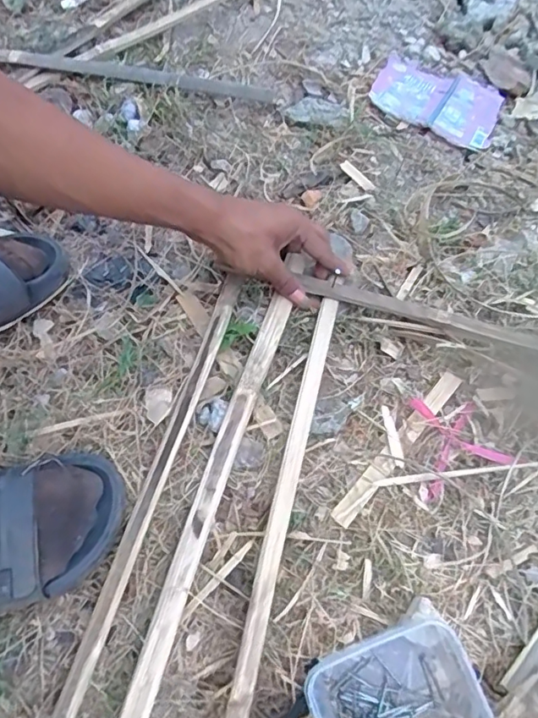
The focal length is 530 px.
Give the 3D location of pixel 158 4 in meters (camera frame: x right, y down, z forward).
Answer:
(-0.148, -0.476, 0.711)

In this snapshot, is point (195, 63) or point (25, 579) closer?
point (25, 579)

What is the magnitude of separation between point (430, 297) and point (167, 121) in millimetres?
357

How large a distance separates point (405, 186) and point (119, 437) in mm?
406

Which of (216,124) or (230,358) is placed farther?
(216,124)

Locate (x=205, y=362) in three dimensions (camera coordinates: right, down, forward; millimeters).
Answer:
(-57, 3, 485)

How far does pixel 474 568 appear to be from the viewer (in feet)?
1.39

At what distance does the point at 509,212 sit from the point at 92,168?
442 millimetres

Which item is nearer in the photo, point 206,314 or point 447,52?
point 206,314

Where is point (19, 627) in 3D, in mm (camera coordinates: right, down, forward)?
(-192, 207, 413)

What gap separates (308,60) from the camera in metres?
0.69

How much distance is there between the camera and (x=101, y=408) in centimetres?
47.4

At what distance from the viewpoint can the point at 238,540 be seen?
436mm

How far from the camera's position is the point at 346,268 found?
523 millimetres

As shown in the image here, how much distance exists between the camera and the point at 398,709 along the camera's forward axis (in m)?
0.38

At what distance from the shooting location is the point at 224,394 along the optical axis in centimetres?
47.8

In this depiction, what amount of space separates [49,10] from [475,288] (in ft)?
2.15

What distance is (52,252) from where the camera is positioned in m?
0.55

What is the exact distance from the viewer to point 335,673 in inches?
15.43

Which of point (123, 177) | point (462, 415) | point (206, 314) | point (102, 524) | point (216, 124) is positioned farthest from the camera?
point (216, 124)

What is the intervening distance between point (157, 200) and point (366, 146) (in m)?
0.31

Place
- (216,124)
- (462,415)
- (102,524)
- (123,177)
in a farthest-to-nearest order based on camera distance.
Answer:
(216,124), (462,415), (102,524), (123,177)

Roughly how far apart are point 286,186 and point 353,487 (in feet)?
1.11
